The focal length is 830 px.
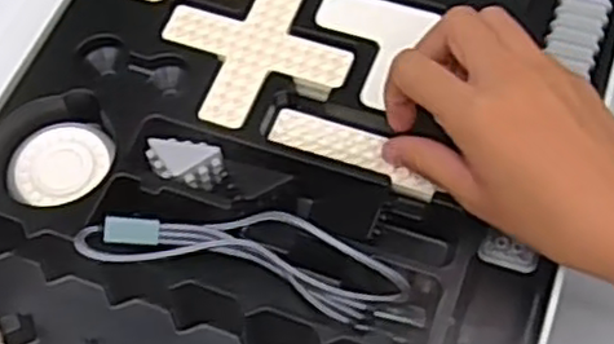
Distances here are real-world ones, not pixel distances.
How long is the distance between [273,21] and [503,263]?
177 millimetres

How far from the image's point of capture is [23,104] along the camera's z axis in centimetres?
43.2

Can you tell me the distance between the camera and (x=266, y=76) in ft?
1.437

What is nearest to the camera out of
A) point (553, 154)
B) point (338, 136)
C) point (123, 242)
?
point (553, 154)

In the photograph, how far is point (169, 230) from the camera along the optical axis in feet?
1.320

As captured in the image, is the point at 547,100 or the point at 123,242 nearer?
the point at 547,100

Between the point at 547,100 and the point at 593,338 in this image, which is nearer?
the point at 547,100

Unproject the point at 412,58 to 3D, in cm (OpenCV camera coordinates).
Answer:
(4.7, -5.0, 37.5)

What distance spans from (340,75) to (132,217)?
131 mm

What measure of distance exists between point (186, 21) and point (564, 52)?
201mm

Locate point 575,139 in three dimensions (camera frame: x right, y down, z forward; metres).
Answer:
(0.110, -0.013, 0.346)

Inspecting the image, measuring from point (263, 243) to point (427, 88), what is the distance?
0.113m

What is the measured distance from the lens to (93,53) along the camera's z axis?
44.9 cm

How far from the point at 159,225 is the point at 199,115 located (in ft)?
0.210

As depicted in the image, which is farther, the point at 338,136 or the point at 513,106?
the point at 338,136

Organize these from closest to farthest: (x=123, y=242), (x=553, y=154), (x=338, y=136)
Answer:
(x=553, y=154), (x=123, y=242), (x=338, y=136)

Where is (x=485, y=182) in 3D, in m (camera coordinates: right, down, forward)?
(0.076, 0.005, 0.357)

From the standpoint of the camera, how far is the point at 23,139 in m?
0.434

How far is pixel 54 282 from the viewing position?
1.392ft

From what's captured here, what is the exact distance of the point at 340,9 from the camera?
458mm

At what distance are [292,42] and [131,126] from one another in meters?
0.097

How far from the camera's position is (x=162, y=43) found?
1.476 ft

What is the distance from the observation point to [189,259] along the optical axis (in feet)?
1.322
